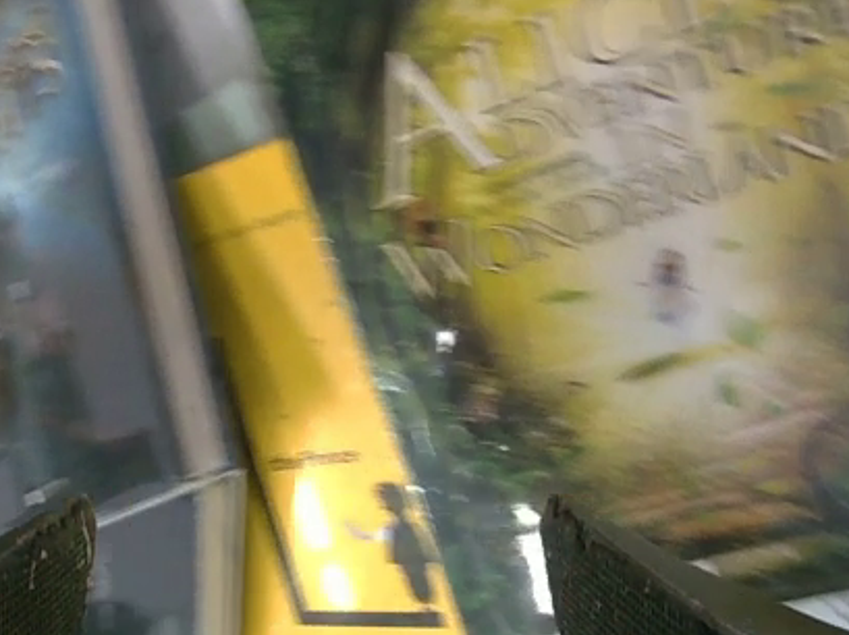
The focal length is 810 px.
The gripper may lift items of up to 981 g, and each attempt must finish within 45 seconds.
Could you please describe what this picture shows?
It is a blurry close-up of an illustrated Alice in Wonderland cover beside a bright yellow strip with a dark figure on it, with dark gripper fingers at the bottom edge.
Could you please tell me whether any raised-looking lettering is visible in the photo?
Yes, it is.
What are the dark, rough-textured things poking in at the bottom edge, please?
They are the fingers of the gripper.
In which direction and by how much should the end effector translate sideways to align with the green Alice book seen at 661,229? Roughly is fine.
Right: 82 mm.
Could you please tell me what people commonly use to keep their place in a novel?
A bookmark.
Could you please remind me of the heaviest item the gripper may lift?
The gripper may lift items of up to 981 g.
